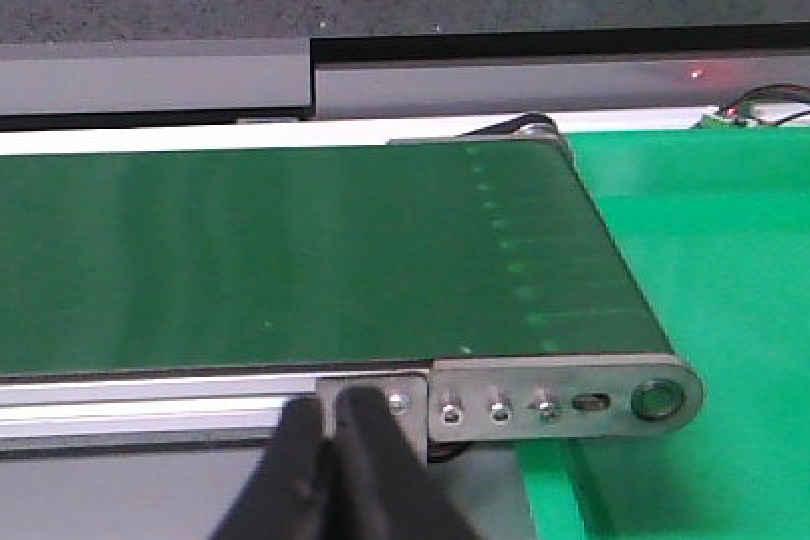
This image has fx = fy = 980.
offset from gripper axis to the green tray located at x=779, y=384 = Right by 16.9 cm, down by 12.7 cm.
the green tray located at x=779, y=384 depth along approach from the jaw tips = 23.2 cm.
